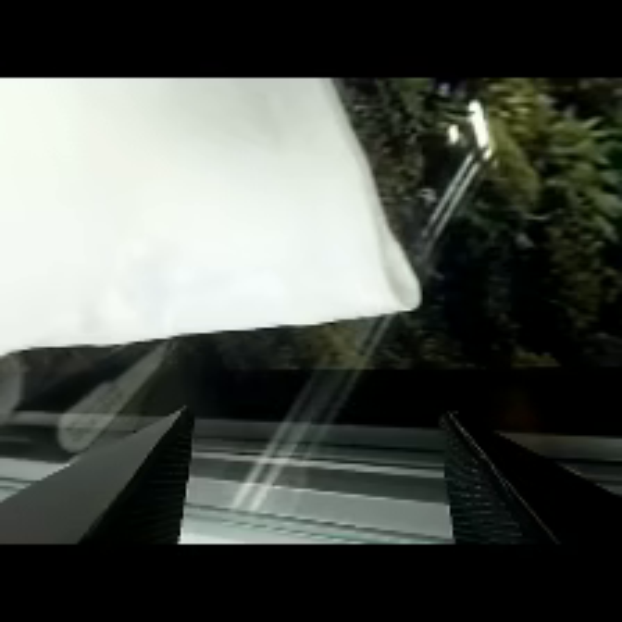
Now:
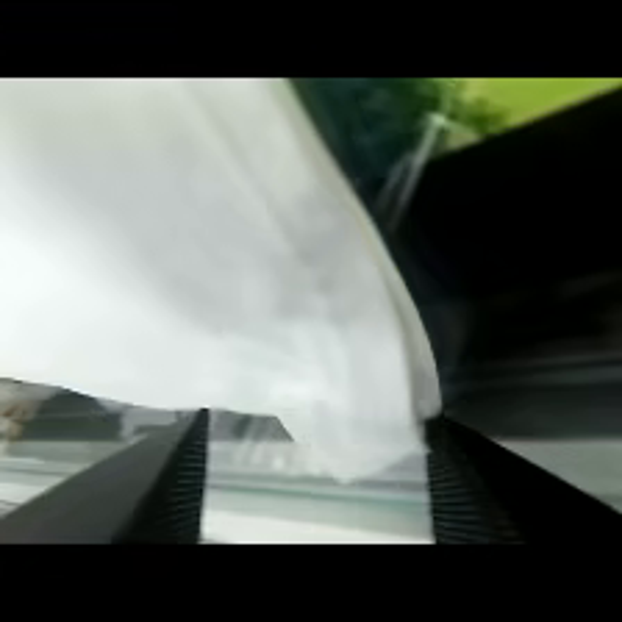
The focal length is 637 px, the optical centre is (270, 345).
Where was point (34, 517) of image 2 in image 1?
on the gripper
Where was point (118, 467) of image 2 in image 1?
on the gripper
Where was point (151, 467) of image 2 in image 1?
on the gripper
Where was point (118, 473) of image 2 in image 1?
on the gripper
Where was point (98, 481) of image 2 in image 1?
on the gripper
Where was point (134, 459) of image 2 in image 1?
on the gripper
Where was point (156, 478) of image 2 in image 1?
on the gripper
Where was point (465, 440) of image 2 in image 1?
on the gripper
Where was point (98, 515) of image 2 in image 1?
on the gripper
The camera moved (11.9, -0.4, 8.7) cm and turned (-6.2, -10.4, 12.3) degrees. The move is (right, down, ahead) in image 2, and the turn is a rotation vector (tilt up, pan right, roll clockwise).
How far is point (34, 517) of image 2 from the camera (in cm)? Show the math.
Same point in image 1: it moves with the camera, so can't triangulate
Depth by eye: about 11.0 cm
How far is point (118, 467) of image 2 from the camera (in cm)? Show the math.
Same point in image 1: it moves with the camera, so can't triangulate
Depth by eye: about 13.3 cm
